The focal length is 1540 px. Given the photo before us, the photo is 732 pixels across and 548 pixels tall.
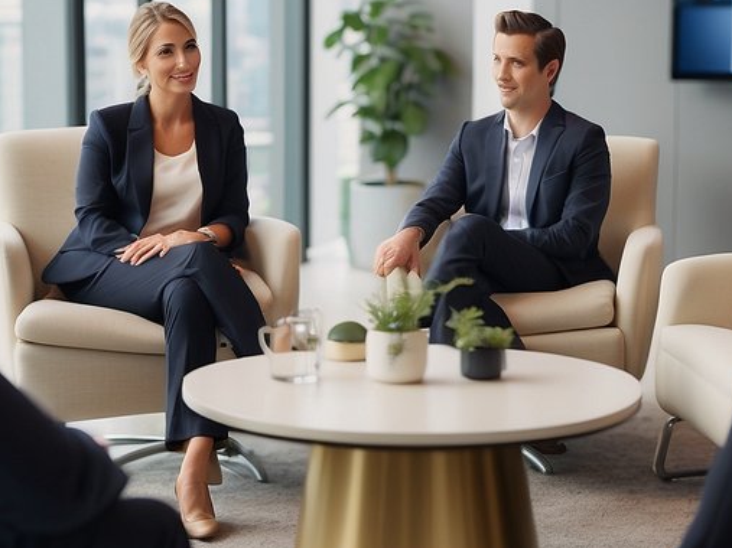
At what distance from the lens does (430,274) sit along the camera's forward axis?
13.6ft

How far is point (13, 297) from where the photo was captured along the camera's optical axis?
3.95 m

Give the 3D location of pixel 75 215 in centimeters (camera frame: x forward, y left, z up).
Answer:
(420, 80, 16)

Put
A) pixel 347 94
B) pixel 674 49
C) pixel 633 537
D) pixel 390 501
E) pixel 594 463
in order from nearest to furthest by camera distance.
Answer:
pixel 390 501 < pixel 633 537 < pixel 594 463 < pixel 674 49 < pixel 347 94

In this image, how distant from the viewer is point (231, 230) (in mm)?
4202

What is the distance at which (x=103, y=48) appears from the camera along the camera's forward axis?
21.2ft

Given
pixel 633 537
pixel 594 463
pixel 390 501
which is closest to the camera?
pixel 390 501

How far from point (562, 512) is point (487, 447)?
96cm

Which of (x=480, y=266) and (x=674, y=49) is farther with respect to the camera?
(x=674, y=49)

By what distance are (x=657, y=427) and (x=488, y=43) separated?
292 centimetres

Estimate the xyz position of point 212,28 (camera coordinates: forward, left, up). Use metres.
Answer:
(7.16, 0.72, 1.15)

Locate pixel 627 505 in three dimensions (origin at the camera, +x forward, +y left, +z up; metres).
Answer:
(3.77, -0.64, -0.56)

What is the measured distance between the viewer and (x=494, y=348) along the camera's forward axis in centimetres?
319

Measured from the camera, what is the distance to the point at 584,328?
13.6ft

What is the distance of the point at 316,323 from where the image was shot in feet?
10.7

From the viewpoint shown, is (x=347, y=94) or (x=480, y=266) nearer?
(x=480, y=266)

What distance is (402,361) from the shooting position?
316 cm

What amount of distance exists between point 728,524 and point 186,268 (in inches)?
67.3

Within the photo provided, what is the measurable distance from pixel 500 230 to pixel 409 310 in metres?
1.12

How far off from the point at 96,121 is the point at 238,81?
3.28 meters

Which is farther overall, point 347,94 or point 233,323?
point 347,94

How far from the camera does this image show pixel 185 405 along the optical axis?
3.55 m

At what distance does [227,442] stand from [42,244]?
75 cm
